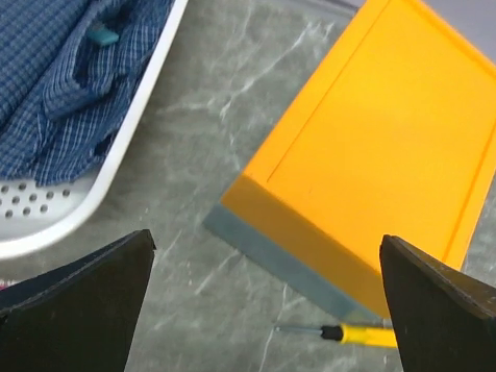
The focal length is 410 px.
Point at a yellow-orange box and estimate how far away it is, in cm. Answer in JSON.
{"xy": [389, 144], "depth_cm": 29.3}
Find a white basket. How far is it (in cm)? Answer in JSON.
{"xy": [2, 220], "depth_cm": 31.7}
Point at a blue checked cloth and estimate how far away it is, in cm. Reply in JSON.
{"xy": [57, 134], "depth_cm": 32.9}
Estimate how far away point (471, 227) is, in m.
0.299
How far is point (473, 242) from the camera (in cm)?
48.9
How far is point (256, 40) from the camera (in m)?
0.457
